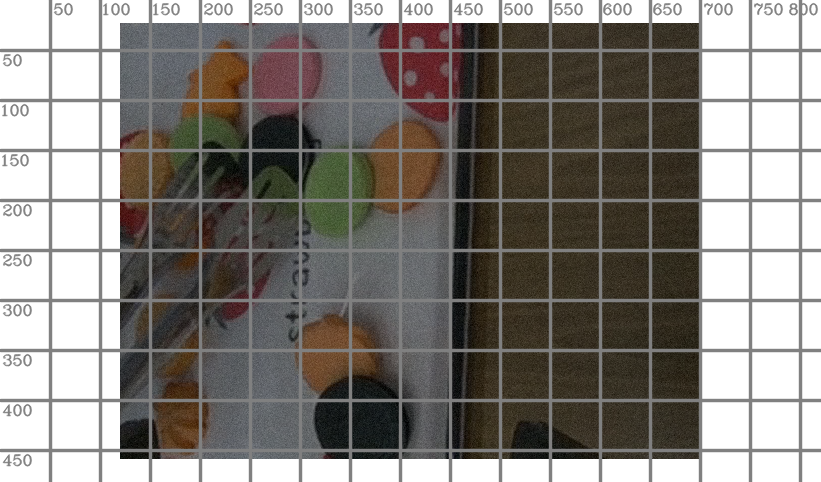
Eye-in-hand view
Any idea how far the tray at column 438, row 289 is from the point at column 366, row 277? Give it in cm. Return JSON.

{"value_cm": 4.2}

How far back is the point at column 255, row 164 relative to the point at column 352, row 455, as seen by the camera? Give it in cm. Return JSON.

{"value_cm": 7.3}

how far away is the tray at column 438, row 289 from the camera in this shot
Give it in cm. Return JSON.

{"value_cm": 36.2}

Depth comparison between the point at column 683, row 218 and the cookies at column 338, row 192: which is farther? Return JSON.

{"value": "cookies at column 338, row 192"}

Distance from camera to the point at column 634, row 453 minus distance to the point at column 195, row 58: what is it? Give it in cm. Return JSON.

{"value_cm": -16.6}

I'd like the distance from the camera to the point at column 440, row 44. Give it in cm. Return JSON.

{"value_cm": 38.4}

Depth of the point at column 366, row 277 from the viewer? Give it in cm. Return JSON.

{"value_cm": 38.6}

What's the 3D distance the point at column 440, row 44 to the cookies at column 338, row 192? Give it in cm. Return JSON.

{"value_cm": 8.5}

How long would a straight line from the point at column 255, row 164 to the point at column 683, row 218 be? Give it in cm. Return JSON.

{"value_cm": 22.1}

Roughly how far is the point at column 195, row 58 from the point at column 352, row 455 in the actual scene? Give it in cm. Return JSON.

{"value_cm": 26.3}

